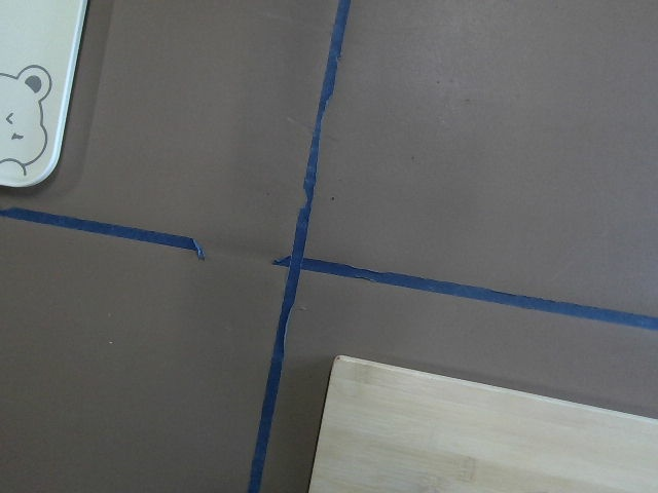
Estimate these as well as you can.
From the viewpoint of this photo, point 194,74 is 415 millimeters away.
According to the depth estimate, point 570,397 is 375 millimeters from the camera.
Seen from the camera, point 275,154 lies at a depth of 405 millimeters.
